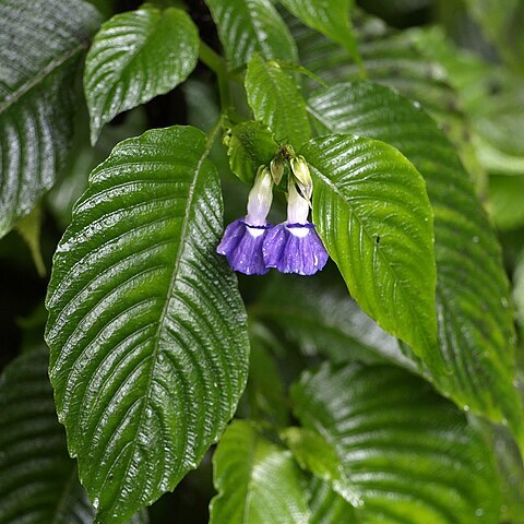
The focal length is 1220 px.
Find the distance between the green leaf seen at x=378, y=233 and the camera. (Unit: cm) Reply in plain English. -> From where the picture was taken, the green leaf seen at x=378, y=233 is about 41.5 cm away.
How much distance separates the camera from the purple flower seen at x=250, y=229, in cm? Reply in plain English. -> The purple flower seen at x=250, y=229 appears at a camera distance of 41.1 cm.
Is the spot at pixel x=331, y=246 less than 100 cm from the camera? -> yes
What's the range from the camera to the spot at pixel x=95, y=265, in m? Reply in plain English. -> The z-distance from the camera to the spot at pixel x=95, y=265 is 0.413 m.
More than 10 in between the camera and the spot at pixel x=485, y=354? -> yes
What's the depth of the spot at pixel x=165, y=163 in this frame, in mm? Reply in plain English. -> The spot at pixel x=165, y=163 is at a depth of 422 mm.
